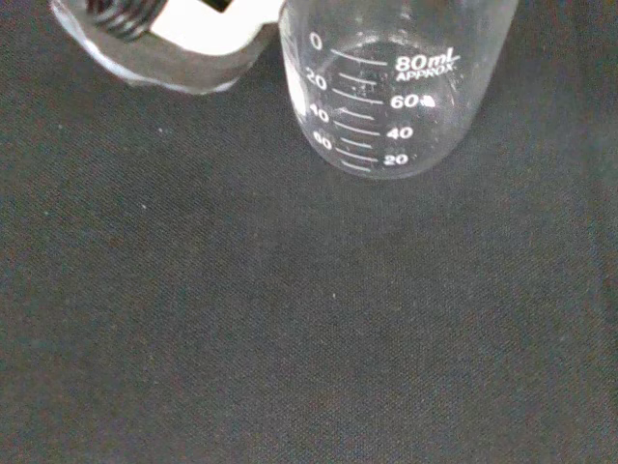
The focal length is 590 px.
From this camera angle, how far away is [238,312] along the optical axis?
0.156 meters

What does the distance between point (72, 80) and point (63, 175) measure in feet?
0.097

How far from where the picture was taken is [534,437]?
14.9 centimetres

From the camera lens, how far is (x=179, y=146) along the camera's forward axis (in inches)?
6.64

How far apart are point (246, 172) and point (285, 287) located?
35mm

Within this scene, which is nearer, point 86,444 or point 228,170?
point 86,444

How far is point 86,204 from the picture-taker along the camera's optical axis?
0.163 meters

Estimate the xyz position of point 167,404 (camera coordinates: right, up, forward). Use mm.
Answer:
(-36, -43, 149)

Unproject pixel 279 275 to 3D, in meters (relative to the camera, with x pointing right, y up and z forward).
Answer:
(-0.009, -0.012, 0.159)

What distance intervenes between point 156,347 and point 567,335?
10.7 cm

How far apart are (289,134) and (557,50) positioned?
0.085 metres

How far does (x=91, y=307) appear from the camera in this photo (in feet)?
0.511

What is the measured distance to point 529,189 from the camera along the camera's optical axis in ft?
0.548

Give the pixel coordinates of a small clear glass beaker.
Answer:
[397,87]

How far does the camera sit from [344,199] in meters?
0.165

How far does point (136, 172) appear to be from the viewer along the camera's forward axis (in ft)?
0.545
